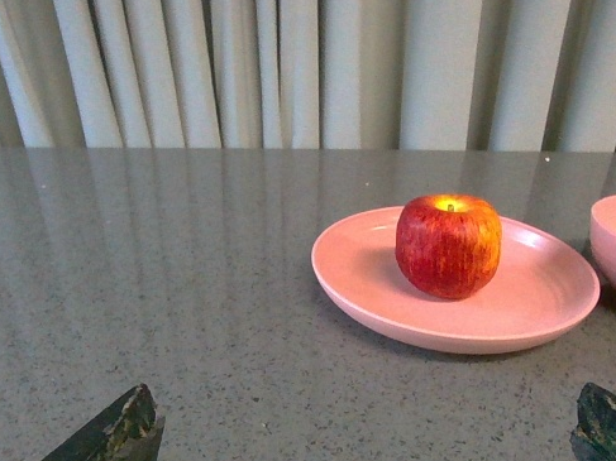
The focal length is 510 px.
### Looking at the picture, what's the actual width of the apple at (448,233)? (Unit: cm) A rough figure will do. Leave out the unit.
7

